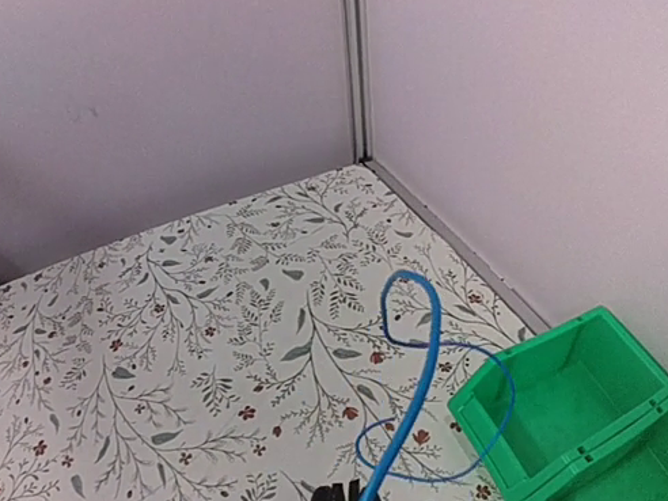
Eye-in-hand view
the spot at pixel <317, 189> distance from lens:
76 cm.
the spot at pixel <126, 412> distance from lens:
45 cm.
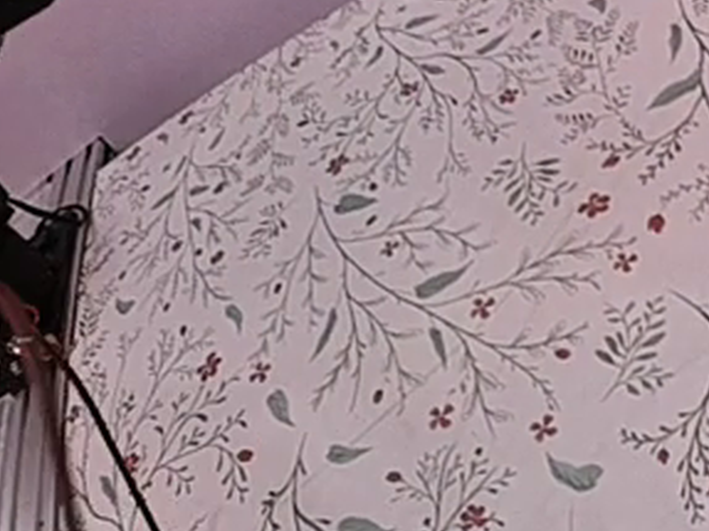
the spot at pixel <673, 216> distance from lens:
39 cm.
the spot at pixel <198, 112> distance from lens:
76 cm.
